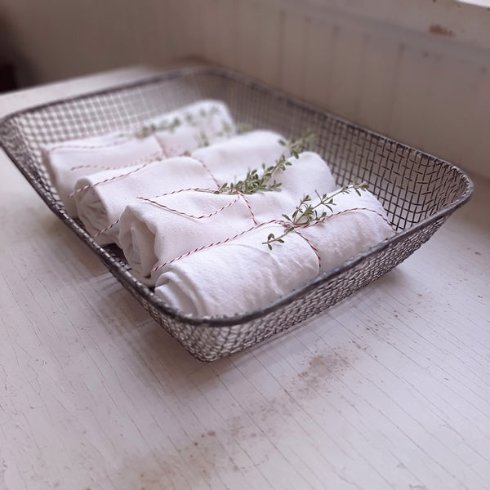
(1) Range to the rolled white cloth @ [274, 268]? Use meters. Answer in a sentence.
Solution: From the viewpoint of this photo, the rolled white cloth @ [274, 268] is 0.622 m away.
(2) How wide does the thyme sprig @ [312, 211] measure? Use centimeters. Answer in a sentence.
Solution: To grasp the thyme sprig @ [312, 211], the gripper must open about 2.6 cm.
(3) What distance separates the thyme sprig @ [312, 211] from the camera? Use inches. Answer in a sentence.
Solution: From where the picture was taken, the thyme sprig @ [312, 211] is about 26.2 in away.
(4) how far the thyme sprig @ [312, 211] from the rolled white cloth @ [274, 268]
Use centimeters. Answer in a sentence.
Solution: Taking depth into account, the thyme sprig @ [312, 211] and the rolled white cloth @ [274, 268] are 7.3 cm apart.
